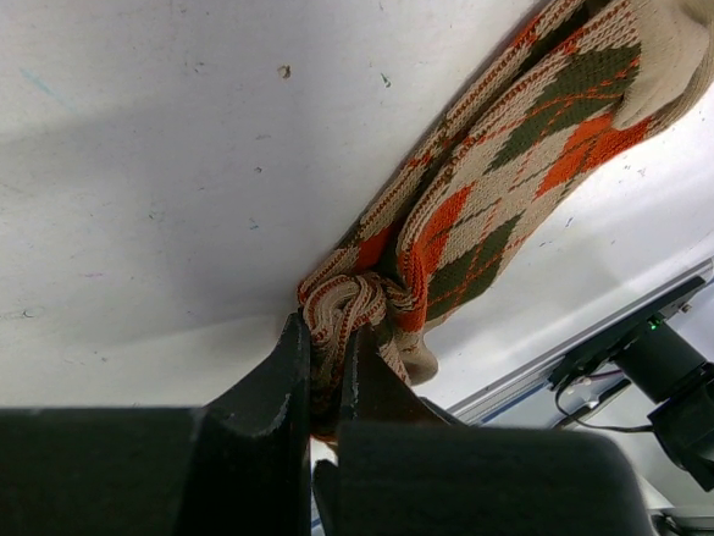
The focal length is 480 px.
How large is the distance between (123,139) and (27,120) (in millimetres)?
15

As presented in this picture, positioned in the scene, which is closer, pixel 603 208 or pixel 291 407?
pixel 291 407

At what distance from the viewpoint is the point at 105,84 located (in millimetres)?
79

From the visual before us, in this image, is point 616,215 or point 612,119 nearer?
point 612,119

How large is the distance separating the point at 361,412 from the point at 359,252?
0.236 feet

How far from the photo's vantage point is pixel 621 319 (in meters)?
0.447

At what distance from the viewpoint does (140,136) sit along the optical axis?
8.8cm

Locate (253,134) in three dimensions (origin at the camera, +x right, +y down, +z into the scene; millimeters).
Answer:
(-22, -28, 101)

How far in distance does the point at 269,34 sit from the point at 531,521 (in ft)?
0.284

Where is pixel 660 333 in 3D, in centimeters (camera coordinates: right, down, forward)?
(29.1, 6.3, 45.2)

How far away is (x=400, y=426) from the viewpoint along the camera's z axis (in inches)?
1.29

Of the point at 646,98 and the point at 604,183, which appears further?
the point at 604,183

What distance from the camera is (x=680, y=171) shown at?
0.250 m

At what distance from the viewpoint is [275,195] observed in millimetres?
116

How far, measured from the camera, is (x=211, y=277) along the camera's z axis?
0.410ft

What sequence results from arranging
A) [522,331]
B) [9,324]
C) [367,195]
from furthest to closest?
[522,331] → [367,195] → [9,324]

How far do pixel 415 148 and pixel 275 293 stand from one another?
0.059 metres

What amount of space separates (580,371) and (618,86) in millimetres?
390

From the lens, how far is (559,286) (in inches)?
11.09

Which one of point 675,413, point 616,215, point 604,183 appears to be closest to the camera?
point 604,183

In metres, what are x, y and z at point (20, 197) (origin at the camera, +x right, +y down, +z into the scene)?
(-0.060, -0.013, 0.085)

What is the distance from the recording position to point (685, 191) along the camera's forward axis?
0.910ft

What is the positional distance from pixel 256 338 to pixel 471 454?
13.1 centimetres
